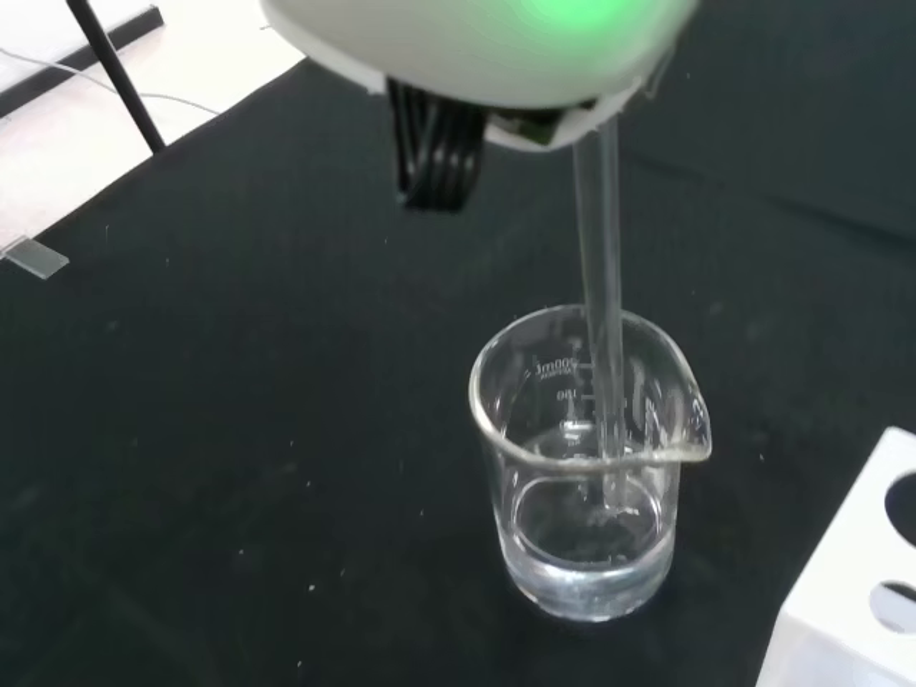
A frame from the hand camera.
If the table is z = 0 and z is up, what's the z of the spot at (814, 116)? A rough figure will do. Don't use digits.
zero inches
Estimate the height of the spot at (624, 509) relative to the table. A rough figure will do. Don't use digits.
two inches
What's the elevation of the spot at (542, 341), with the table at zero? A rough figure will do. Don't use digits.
three inches
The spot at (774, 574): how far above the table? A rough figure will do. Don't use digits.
zero inches
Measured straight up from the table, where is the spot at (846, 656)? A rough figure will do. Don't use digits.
three inches
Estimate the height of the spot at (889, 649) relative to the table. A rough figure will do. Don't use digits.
three inches
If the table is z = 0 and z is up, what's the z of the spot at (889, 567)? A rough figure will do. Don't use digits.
three inches
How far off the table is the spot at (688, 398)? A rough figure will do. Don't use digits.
four inches
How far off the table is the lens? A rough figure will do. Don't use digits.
twelve inches
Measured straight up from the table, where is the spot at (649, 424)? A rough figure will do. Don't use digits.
two inches
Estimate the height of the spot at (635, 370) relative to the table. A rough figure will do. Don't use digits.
three inches
